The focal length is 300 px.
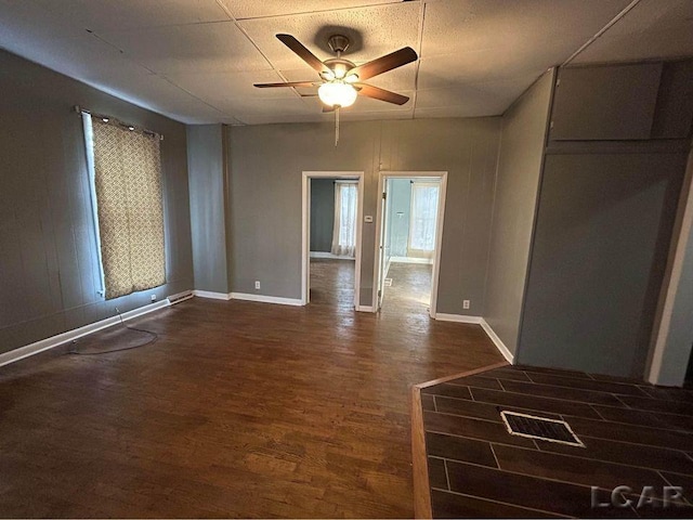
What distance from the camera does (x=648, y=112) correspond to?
2.30 meters

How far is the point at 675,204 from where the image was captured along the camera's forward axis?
7.85 ft

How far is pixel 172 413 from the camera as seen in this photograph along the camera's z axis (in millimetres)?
2084

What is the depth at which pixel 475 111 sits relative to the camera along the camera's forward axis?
3.54 metres

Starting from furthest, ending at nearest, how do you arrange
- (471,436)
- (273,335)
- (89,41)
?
1. (273,335)
2. (89,41)
3. (471,436)

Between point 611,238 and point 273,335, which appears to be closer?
point 611,238

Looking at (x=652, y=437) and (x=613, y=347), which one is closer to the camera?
(x=652, y=437)

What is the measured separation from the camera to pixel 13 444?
176cm

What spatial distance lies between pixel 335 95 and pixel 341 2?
0.50 meters

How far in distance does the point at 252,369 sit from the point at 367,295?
6.90 ft

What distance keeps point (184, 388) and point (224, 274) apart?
8.49 ft

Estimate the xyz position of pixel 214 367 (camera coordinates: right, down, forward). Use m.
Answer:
(-1.20, 0.98, 2.71)

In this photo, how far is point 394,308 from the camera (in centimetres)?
454

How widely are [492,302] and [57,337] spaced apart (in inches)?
188

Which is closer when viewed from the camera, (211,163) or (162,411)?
(162,411)

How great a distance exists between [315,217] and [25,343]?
6681 mm

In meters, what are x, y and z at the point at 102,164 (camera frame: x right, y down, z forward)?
(-2.69, -1.06, 3.27)

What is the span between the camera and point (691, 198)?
2.27m

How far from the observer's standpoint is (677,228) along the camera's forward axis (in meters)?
2.38

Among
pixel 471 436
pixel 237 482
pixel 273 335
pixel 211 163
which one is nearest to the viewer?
pixel 237 482

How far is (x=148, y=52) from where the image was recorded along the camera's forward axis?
2.41m

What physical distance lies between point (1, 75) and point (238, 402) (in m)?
3.35

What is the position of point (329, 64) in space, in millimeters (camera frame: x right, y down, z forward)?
(-119, -1390, 2107)
